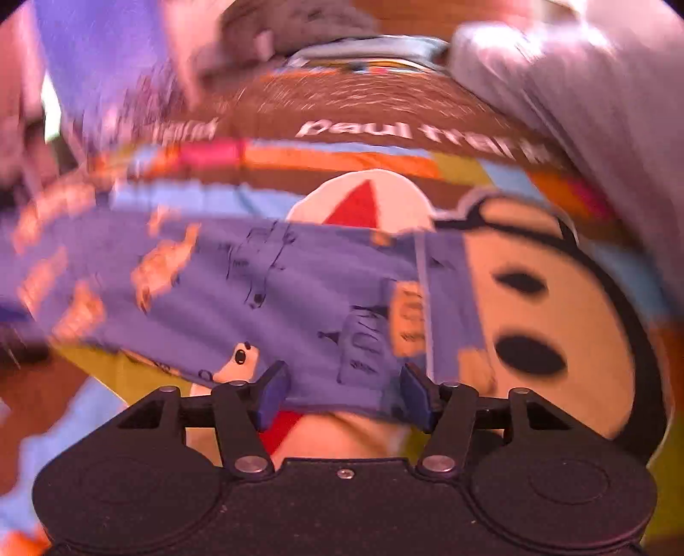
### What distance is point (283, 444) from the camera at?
about 12.7 cm

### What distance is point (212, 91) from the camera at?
about 129.6 cm

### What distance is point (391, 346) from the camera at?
about 16.4 cm

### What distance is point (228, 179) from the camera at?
about 33.3 cm

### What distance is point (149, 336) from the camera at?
about 16.5 cm

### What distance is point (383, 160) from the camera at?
about 35.0 cm

